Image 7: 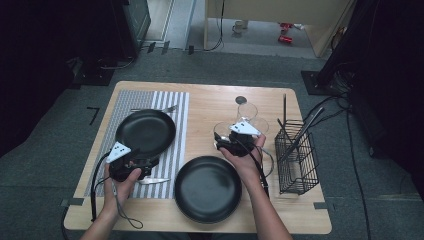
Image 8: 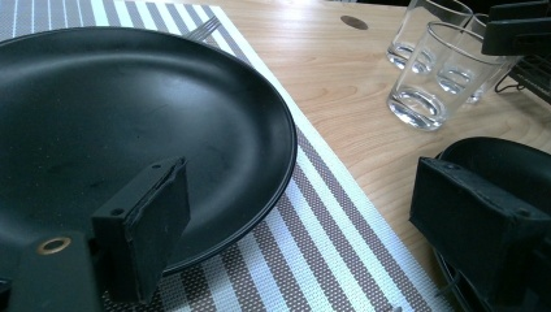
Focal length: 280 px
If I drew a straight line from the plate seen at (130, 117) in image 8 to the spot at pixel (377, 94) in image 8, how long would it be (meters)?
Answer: 0.255 meters
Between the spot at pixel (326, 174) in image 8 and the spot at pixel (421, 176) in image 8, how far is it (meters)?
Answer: 0.125 meters
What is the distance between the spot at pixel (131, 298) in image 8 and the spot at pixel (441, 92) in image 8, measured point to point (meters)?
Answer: 0.291 meters
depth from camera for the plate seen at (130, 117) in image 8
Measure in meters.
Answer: 0.199 meters
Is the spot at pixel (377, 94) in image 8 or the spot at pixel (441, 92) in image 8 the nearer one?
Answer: the spot at pixel (441, 92) in image 8
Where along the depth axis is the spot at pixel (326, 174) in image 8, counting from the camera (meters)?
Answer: 0.217 meters
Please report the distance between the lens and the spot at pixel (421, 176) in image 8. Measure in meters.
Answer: 0.093 meters
